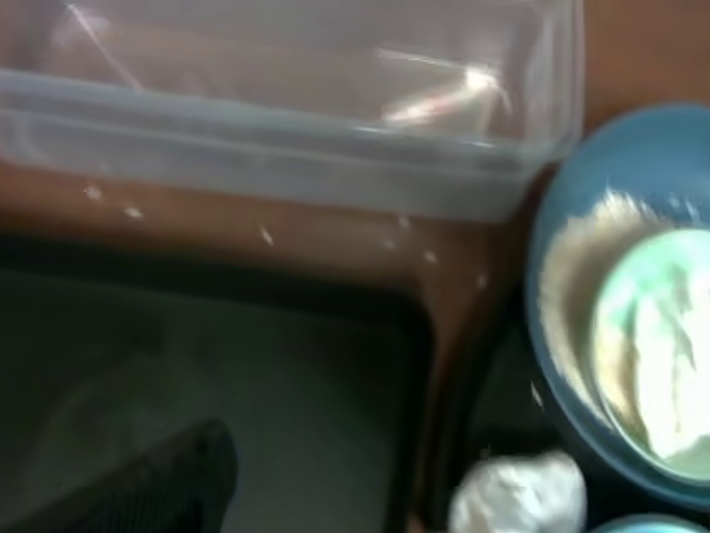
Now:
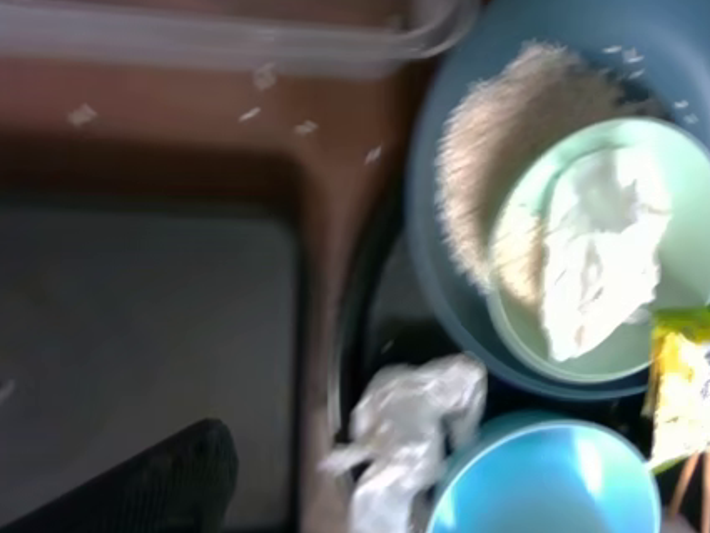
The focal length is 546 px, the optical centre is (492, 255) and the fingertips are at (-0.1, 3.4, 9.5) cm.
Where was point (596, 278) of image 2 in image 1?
[687, 372]
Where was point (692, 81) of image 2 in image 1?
out of view
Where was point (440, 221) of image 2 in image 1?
[541, 323]
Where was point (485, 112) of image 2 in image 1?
[576, 240]
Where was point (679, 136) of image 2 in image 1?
out of view
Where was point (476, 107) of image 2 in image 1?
[570, 235]
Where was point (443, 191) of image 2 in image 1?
[543, 298]
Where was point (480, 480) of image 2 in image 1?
out of view
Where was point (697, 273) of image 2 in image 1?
out of view
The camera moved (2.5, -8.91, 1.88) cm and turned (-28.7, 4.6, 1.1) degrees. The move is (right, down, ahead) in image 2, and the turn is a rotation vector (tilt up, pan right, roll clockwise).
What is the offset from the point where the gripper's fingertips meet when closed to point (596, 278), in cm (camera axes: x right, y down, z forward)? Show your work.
In image 1: (687, 372)
Lens distortion: small
Without the rotation = (687, 372) rotated by (28.7, -4.6, -1.1) degrees = (641, 89)
Shift in y = 89 - 278 = -189 px
Pixels from centre = 89 - 255 = -166 px
Depth = (focal length * move down - pixels from centre * move ahead) / shift = (546 * (-8.91) - (-166) * 1.88) / (-189) = (-4864.86 - (-312.08)) / (-189) = -4552.78 / (-189) = 24.1 cm
Right of the camera = (x - centre x) * depth / focal length = (596 - 492) * 24.1 / 546 = 4.6 cm
Down from the camera = (y - centre y) * depth / focal length = (278 - 255) * 24.1 / 546 = 1.0 cm
From the fingertips = (right, down, depth) - fingertips = (4.6, 1.0, 24.1) - (-0.1, 3.4, 9.5) = (4.7, -2.4, 14.6) cm
If I closed now, would that point be between the fingertips? no
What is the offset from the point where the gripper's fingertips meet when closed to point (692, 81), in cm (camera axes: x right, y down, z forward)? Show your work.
In image 1: out of view, so can't triangulate
Depth by eye: about 27.0 cm
Right of the camera = (x - centre x) * depth / focal length = (692 - 492) * 27.0 / 546 = 9.9 cm
Down from the camera = (y - centre y) * depth / focal length = (81 - 255) * 27.0 / 546 = -8.6 cm
From the fingertips = (right, down, depth) - fingertips = (9.9, -8.6, 27.0) - (-0.1, 3.4, 9.5) = (10.0, -12.0, 17.5) cm
If I closed now, would that point be between the fingertips? no
